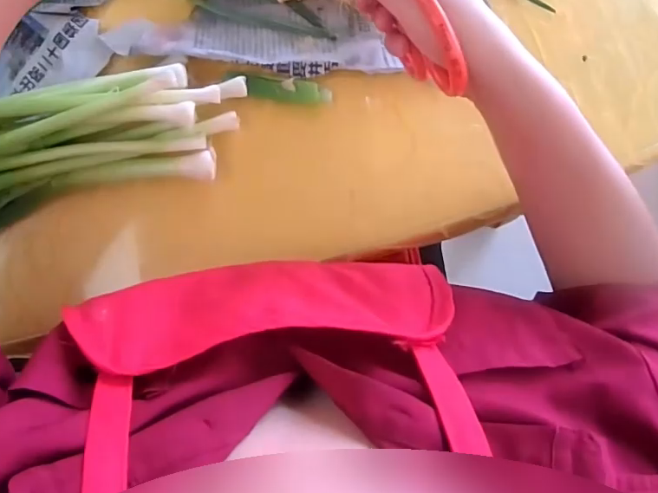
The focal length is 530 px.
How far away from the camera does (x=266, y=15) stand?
0.394m

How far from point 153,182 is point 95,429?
0.704 ft

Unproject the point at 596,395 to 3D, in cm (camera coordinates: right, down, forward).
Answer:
(14.3, 8.1, 25.0)

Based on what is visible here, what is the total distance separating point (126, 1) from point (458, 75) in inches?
11.53

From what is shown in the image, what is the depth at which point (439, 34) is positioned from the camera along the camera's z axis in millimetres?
258

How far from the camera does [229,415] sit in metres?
0.222

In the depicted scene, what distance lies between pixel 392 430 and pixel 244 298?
100 millimetres

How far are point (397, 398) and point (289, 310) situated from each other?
6.8cm

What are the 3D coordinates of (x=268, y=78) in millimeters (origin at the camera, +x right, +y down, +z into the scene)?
(-44, -126, 384)

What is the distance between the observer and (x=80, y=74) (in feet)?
1.250

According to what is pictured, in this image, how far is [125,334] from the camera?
0.256 meters

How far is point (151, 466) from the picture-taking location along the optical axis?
19.6cm

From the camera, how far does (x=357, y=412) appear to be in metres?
0.232

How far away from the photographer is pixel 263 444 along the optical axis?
218 millimetres

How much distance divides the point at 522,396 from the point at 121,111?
0.308 m

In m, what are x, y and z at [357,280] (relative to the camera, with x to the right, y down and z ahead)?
(0.017, 0.021, 0.320)

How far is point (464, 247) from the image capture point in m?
1.004
